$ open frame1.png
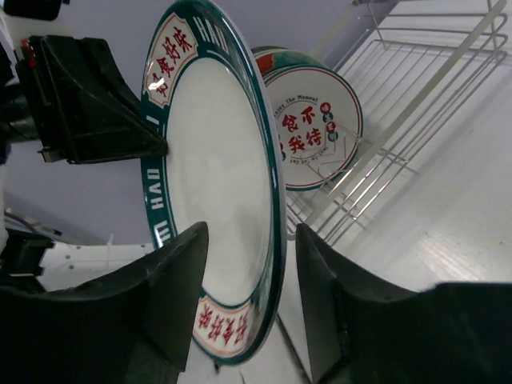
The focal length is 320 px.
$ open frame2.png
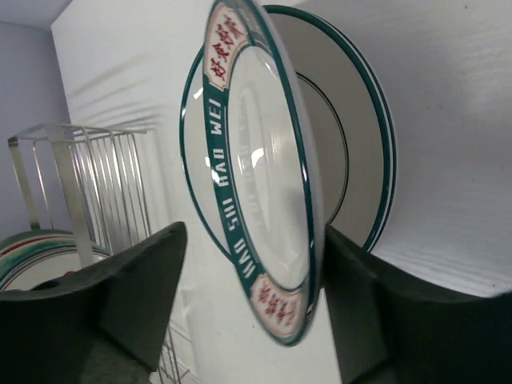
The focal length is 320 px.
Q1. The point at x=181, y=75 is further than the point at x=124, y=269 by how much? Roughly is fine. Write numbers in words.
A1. twenty-three centimetres

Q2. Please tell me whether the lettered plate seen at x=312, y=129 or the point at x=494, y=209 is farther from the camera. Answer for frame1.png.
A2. the lettered plate seen at x=312, y=129

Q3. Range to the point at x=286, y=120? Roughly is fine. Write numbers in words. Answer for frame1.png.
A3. forty-eight centimetres

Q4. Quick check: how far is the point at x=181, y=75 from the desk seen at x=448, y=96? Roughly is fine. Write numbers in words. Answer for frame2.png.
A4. twenty-five centimetres

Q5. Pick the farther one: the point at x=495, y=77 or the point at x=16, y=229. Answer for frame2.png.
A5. the point at x=16, y=229

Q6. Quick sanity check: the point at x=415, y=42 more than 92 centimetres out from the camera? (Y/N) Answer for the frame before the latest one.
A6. N

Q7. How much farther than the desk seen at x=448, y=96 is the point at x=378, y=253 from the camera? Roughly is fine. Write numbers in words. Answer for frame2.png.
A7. five centimetres

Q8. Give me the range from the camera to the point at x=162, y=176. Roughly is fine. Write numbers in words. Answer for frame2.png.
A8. thirty-nine centimetres

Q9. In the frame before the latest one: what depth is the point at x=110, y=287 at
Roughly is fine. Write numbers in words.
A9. seven centimetres

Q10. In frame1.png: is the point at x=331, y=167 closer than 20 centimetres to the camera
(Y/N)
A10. N

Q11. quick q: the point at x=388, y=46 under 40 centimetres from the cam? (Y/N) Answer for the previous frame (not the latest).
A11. N

